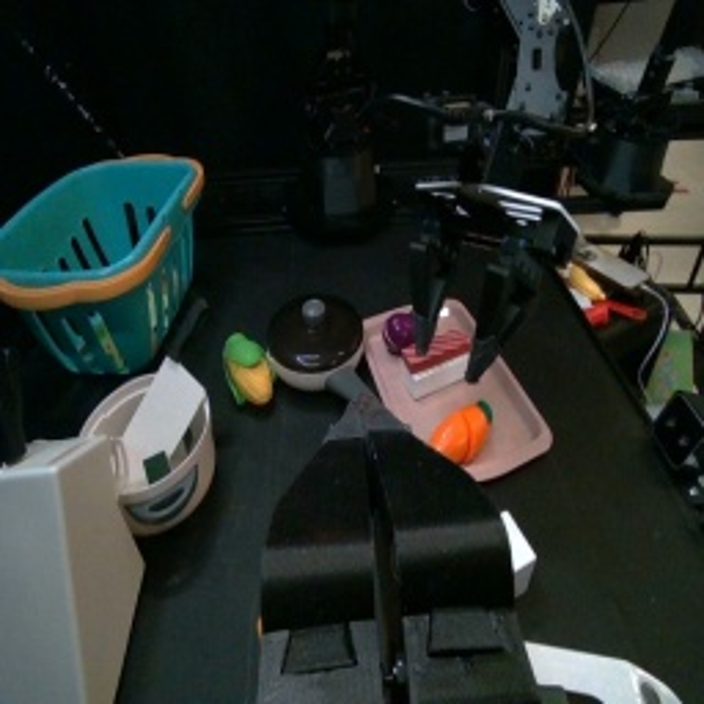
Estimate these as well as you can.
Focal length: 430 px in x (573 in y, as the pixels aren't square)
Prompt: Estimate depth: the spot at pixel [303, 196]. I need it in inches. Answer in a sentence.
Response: It's 27.9 in away.

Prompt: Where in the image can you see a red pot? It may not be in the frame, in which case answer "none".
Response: none

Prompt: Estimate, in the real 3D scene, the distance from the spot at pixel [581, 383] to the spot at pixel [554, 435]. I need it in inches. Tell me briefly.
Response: approx 2.9 in

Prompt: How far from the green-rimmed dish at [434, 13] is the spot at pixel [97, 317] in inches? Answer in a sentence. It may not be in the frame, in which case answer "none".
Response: none

